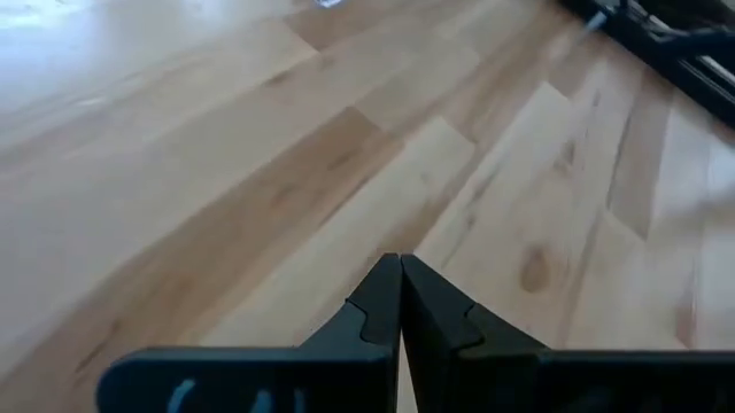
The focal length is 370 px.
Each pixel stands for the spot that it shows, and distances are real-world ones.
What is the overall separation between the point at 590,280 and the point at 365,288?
0.690 feet

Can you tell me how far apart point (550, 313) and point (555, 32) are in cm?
33.6

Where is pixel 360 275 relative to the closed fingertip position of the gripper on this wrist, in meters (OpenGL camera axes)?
(-0.015, -0.013, -0.071)

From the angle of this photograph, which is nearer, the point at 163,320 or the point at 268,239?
the point at 163,320

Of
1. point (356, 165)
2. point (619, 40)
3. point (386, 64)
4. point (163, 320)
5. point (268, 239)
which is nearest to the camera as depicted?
point (163, 320)

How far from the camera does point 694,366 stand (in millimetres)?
35

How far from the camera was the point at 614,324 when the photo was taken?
0.733 ft

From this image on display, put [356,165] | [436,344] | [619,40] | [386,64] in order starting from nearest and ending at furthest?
[436,344]
[356,165]
[386,64]
[619,40]

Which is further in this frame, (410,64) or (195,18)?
(410,64)

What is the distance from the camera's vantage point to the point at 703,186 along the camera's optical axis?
351 millimetres

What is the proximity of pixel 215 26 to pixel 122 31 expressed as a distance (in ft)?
0.166

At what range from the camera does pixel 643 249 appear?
0.887 feet

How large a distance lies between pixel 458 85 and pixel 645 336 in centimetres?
21.2

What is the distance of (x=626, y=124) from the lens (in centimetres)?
35.9

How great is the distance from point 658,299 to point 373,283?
0.846ft

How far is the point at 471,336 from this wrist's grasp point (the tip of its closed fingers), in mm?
49

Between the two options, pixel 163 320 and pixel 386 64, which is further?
pixel 386 64

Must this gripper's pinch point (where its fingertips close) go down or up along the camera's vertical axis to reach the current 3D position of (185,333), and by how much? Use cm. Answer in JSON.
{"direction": "down", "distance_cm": 2.9}

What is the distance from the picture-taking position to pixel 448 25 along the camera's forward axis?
0.329 meters

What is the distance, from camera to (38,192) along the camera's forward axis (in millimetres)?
149

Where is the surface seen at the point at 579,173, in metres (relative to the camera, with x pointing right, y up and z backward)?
(0.163, 0.028, -0.289)

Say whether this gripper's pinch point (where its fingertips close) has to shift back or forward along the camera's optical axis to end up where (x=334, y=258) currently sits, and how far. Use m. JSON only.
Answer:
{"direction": "forward", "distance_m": 0.071}

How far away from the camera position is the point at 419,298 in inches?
3.09

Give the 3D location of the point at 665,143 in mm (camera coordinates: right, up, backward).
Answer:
(296, 66, -369)

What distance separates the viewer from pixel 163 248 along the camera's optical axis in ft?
0.509

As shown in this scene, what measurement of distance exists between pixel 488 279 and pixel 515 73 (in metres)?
0.212

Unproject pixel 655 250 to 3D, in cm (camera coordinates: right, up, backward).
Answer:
(21.2, -3.0, -27.4)
